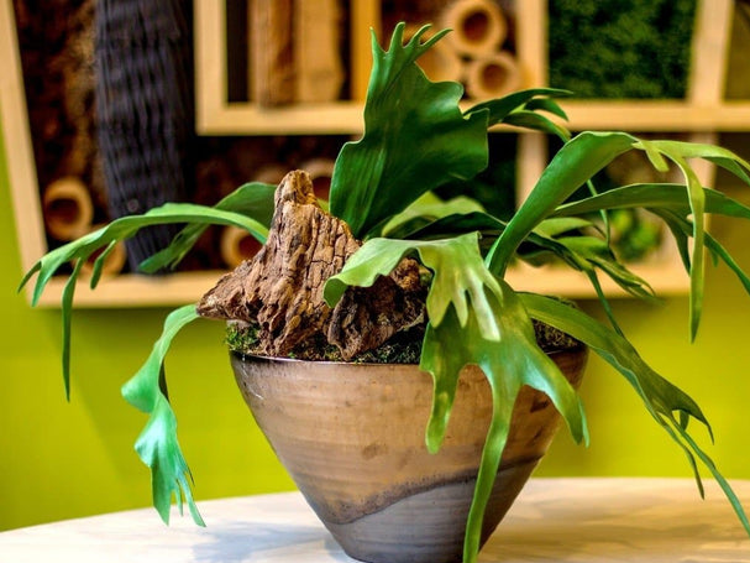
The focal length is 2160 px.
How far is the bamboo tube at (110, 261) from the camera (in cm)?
321.6
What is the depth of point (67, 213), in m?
3.22
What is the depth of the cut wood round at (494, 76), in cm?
318.3
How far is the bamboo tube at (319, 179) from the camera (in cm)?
324.5
